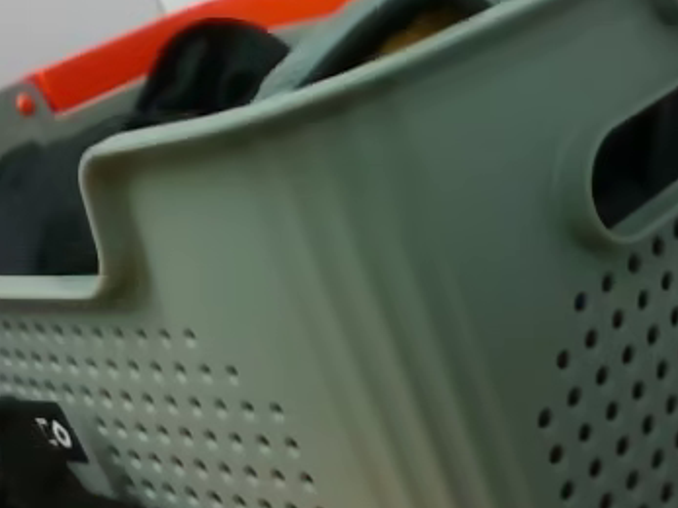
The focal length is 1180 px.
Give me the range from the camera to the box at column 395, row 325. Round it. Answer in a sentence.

The box at column 395, row 325 is at a depth of 0.26 meters.

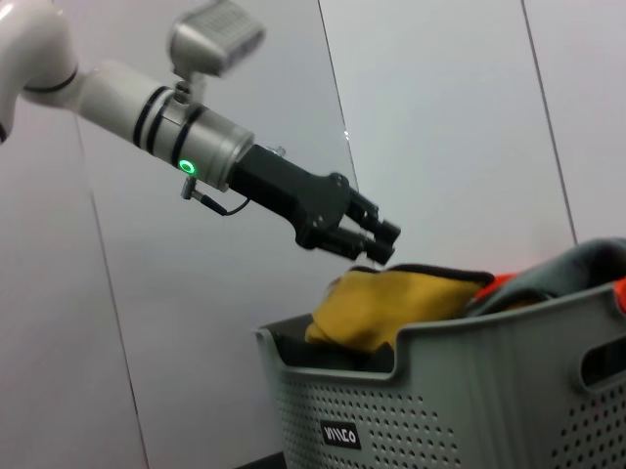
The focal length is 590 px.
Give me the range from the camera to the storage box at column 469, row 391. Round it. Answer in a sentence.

The storage box at column 469, row 391 is at a depth of 0.38 meters.

